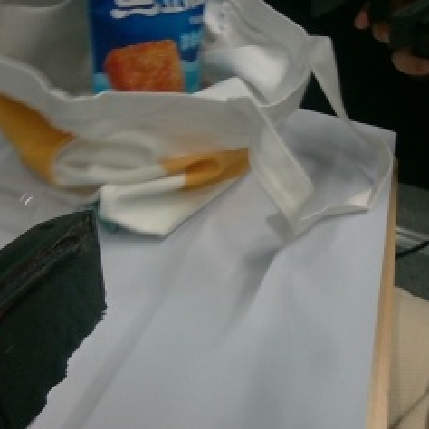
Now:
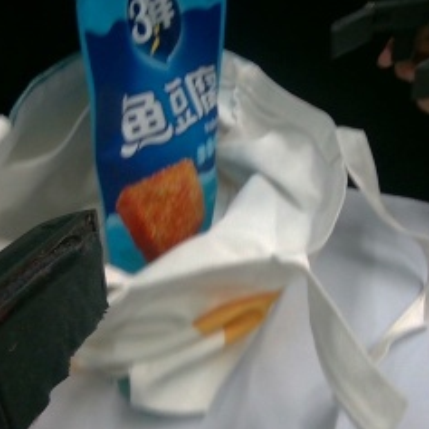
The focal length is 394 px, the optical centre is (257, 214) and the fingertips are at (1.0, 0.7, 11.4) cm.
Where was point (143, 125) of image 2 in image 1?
out of view
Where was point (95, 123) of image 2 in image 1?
out of view
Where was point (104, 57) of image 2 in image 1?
out of view
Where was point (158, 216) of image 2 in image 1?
[141, 85]
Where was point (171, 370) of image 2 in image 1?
[135, 193]
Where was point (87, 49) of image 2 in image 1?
out of view
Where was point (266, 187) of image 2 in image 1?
[242, 86]
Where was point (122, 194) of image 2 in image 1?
[109, 55]
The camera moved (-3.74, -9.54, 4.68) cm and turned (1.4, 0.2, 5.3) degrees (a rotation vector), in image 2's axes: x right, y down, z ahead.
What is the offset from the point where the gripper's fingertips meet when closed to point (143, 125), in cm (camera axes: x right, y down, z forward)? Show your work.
Match in image 1: out of view, so can't triangulate
Depth by eye ≈ 26.7 cm
Right of the camera = (x − centre x) × depth ÷ focal length = (143 − 257) × 26.7 ÷ 394 = -7.7 cm
Down from the camera = (y − centre y) × depth ÷ focal length = (125 − 214) × 26.7 ÷ 394 = -6.0 cm
Offset = (right, down, depth) − fingertips = (-7.7, -6.0, 26.7) − (1.0, 0.7, 11.4) = (-8.7, -6.7, 15.3) cm
Between the fingers? no
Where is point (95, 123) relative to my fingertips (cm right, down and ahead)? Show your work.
Match in image 1: out of view, so can't triangulate
Depth by eye ≈ 22.7 cm
Right of the camera = (x − centre x) × depth ÷ focal length = (95 − 257) × 22.7 ÷ 394 = -9.3 cm
Down from the camera = (y − centre y) × depth ÷ focal length = (123 − 214) × 22.7 ÷ 394 = -5.2 cm
Offset = (right, down, depth) − fingertips = (-9.3, -5.2, 22.7) − (1.0, 0.7, 11.4) = (-10.3, -5.9, 11.3) cm
Between the fingers? no
